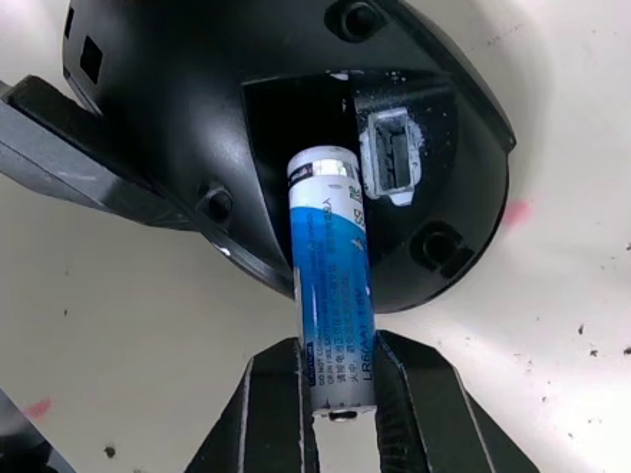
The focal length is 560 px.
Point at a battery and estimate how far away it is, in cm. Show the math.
Position in the image: (324, 178)
Opposite edges: (296, 286), (369, 279)
Size in the image = sqrt((369 - 296)^2 + (286 - 279)^2) = 73 px
True size: about 1.3 cm
Depth = focal length * true size / size in the image = 560 * 1.3 / 73 = 10.0 cm
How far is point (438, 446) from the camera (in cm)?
6.6
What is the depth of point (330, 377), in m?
0.092
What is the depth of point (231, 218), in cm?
10.6
